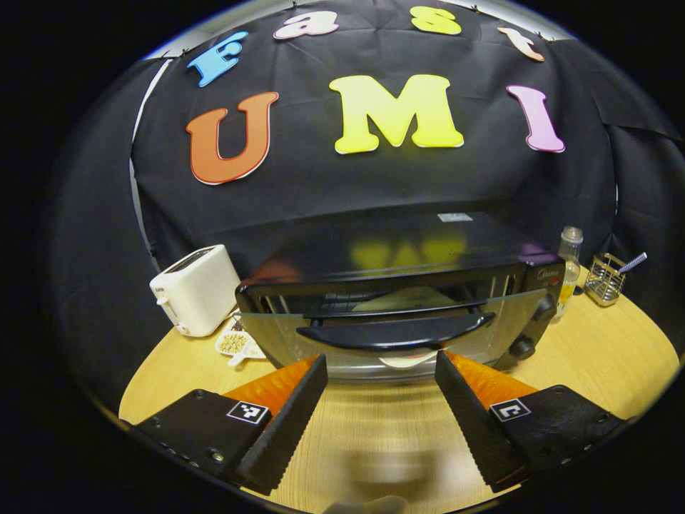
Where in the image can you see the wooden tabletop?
(592, 356)

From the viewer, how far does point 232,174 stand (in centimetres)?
52.5

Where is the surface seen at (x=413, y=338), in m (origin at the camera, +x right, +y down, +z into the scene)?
(0.045, 0.062, 0.136)

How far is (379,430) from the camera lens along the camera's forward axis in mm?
187

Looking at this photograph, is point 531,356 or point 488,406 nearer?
point 488,406

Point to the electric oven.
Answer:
[399, 299]

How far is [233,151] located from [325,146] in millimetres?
256

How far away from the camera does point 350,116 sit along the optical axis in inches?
18.83

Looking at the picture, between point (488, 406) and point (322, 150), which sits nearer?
point (488, 406)

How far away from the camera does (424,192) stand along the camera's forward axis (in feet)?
1.67

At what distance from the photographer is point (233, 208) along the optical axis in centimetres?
55.2

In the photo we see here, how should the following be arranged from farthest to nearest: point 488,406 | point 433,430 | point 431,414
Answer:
point 431,414
point 433,430
point 488,406

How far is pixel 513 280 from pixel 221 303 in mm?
521

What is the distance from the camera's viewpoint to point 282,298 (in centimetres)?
20.8

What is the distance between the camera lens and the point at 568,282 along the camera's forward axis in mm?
211

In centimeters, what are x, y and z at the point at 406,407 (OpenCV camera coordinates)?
(6.7, 20.7, 21.1)

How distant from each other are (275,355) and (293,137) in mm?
546

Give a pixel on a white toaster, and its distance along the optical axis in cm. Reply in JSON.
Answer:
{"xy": [196, 289], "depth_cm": 38.2}

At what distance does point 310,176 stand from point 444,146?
34.9 cm

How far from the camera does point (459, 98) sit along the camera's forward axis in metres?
0.42
